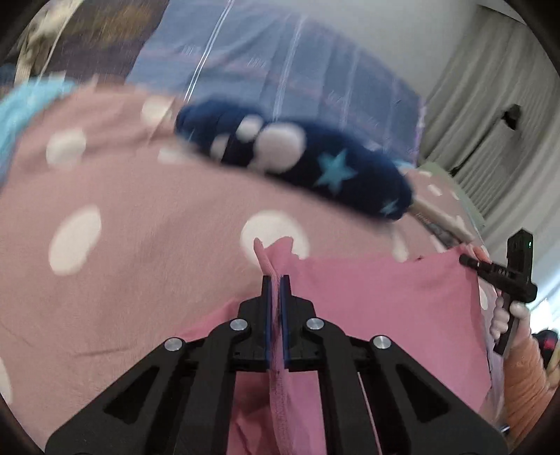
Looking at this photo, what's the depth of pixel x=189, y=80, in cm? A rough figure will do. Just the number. 53
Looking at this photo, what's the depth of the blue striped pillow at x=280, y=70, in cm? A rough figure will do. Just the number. 64
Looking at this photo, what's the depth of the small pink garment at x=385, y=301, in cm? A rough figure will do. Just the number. 20
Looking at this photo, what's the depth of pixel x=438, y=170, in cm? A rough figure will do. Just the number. 104
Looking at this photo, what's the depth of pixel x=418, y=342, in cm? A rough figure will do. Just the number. 18
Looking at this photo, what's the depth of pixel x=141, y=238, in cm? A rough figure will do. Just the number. 15
